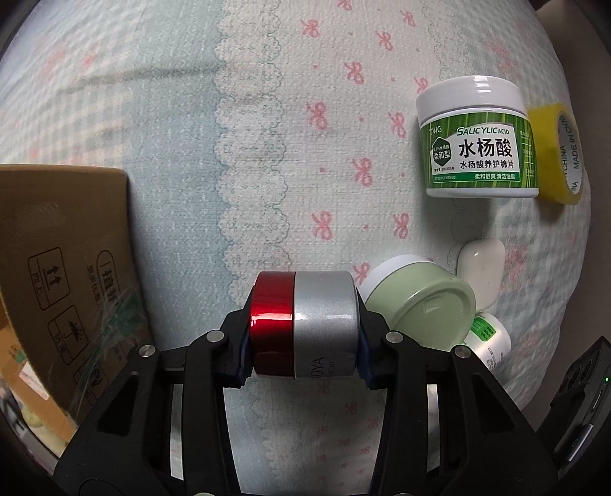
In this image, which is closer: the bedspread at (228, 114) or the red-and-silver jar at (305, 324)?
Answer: the red-and-silver jar
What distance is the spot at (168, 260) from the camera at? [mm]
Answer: 123 millimeters
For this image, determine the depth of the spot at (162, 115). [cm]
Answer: 10.5 centimeters
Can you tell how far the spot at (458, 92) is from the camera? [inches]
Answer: 2.9 inches
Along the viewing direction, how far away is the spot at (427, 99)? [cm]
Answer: 9.0 centimeters
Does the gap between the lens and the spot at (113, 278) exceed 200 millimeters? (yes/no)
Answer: no
